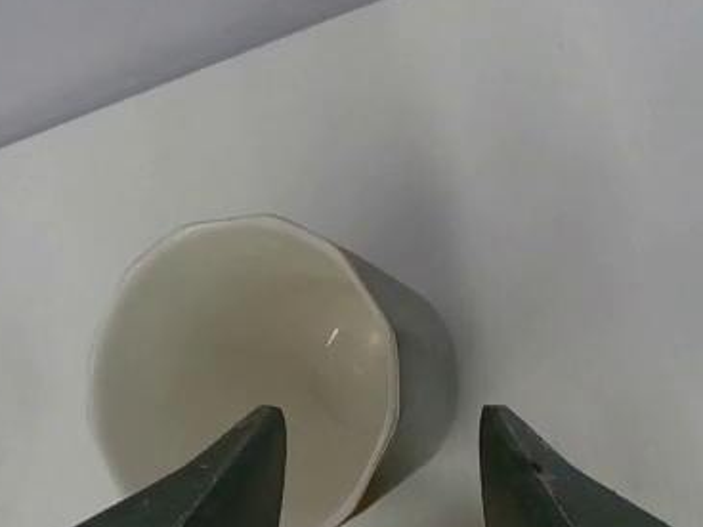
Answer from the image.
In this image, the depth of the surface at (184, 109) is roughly 0.329 m.
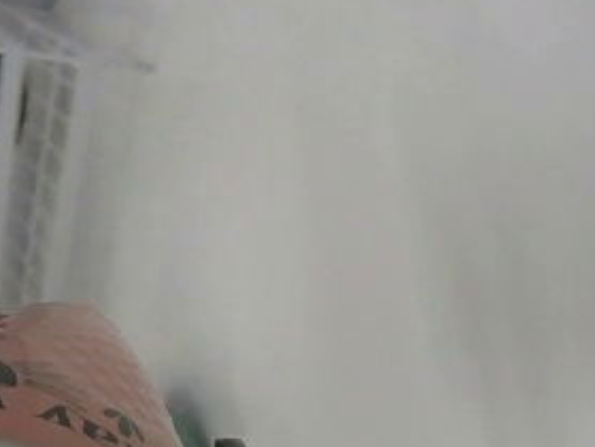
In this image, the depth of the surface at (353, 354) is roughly 0.405 m.
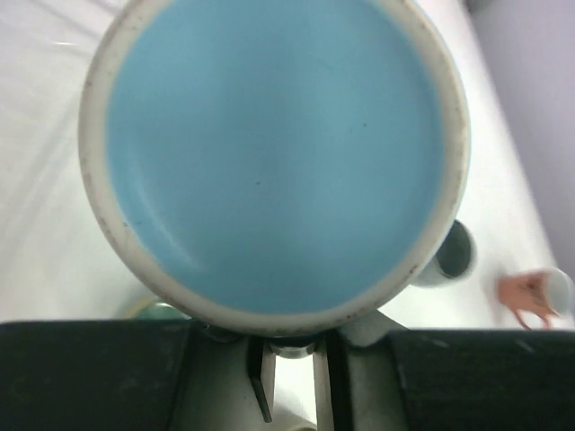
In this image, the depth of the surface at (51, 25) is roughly 0.375 m.
